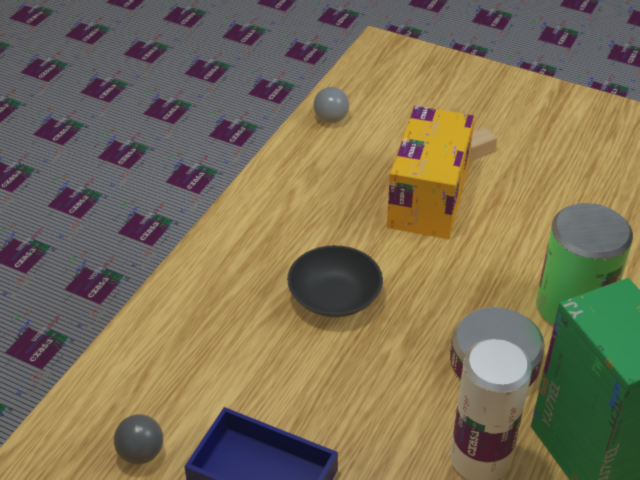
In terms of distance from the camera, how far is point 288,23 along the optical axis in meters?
2.524

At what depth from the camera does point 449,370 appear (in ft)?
3.291

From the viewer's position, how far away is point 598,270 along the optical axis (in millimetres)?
971

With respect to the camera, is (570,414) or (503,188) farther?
(503,188)

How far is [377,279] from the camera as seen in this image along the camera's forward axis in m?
1.058

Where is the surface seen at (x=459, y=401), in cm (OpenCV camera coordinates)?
(11.3, 13.1, 87.0)

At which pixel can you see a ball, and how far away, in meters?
[138, 439], 0.900 meters

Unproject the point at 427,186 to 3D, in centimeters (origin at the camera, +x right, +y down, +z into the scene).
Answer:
(10.9, -5.4, 108.7)

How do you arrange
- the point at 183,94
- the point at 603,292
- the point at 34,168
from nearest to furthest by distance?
the point at 603,292 < the point at 34,168 < the point at 183,94

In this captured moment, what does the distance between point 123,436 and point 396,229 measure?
0.385m

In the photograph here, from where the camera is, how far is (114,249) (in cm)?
197.9

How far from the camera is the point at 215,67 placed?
2395 mm

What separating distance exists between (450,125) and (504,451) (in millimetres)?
396

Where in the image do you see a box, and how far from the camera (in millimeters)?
[430,172], 1089 millimeters

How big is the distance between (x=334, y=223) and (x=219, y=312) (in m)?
0.172

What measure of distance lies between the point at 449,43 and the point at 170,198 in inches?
31.33

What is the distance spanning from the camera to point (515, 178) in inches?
47.26

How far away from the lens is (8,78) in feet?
7.756

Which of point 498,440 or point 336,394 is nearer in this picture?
point 498,440
